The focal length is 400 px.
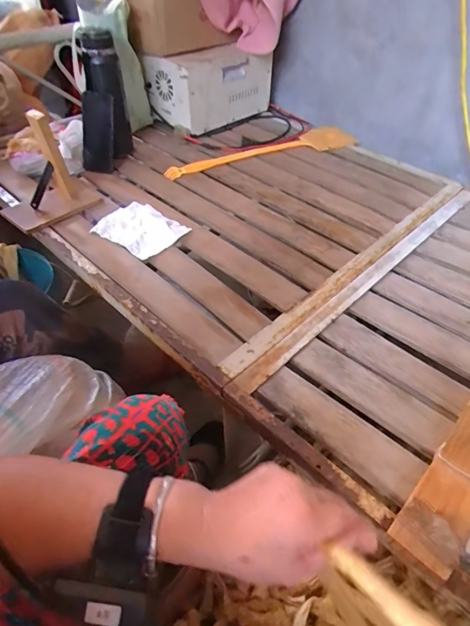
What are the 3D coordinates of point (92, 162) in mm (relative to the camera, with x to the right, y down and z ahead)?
(-357, -378, 1004)

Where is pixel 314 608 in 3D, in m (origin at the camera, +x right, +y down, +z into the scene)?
(0.089, 0.330, 0.447)

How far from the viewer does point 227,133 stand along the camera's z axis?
108.4 centimetres

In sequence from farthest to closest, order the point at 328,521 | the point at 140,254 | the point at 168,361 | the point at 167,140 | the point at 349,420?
the point at 167,140
the point at 168,361
the point at 140,254
the point at 349,420
the point at 328,521

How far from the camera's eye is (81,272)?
2.350 feet

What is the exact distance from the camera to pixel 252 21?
3.489 ft

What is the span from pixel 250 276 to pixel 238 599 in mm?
472

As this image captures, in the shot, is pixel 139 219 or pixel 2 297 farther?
pixel 139 219

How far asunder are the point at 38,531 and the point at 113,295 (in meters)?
0.42

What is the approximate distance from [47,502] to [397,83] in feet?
3.63

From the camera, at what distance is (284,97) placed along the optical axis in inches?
45.92

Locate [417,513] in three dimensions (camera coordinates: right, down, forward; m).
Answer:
(0.176, 0.193, 0.386)

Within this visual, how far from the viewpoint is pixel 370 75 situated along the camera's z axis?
0.99m

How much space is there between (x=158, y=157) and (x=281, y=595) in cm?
92.1

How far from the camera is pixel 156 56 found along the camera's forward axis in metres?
0.94

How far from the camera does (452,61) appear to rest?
89.5 cm

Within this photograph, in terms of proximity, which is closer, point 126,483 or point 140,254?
point 126,483

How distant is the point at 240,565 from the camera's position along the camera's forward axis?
27.5cm

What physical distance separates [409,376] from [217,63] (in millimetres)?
866

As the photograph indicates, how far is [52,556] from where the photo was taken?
0.28 meters

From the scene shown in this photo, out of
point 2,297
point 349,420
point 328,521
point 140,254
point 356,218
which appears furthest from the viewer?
point 356,218

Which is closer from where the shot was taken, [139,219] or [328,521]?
[328,521]

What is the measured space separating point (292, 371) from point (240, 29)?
0.98m
